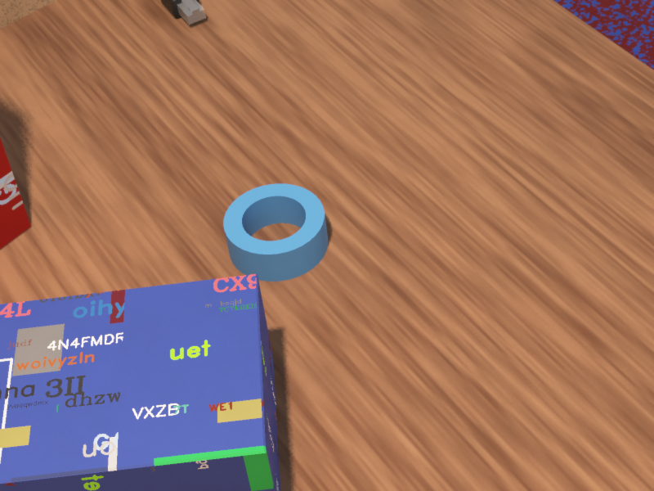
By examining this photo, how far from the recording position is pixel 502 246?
663 millimetres

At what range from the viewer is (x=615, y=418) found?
1.913ft

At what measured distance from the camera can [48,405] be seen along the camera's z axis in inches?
21.41

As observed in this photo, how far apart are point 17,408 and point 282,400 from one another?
0.123m

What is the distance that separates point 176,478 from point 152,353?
0.192ft

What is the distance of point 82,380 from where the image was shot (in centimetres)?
55.1

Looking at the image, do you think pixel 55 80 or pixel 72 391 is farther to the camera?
pixel 55 80

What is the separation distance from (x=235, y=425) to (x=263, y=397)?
0.019m

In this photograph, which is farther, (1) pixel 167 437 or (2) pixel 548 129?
(2) pixel 548 129

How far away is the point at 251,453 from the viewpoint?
51.8cm

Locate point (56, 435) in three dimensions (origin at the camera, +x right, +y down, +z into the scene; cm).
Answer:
(-10.7, 7.5, 53.2)

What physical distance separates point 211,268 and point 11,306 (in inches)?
4.65

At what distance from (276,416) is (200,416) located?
0.075m

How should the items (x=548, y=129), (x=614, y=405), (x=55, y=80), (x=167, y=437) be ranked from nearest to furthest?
(x=167, y=437)
(x=614, y=405)
(x=548, y=129)
(x=55, y=80)

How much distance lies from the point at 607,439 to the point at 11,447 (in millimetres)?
249

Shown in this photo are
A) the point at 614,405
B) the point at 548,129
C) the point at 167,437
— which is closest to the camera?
the point at 167,437

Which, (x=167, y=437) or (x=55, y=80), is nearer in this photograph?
(x=167, y=437)

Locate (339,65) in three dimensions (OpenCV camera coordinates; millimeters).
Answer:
(7, -104, 778)

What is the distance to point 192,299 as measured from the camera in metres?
0.578

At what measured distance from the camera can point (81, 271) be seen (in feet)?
2.227

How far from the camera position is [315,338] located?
2.074 ft

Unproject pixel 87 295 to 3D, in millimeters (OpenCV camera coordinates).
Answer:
(-104, 22, 585)

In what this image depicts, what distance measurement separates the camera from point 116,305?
580mm
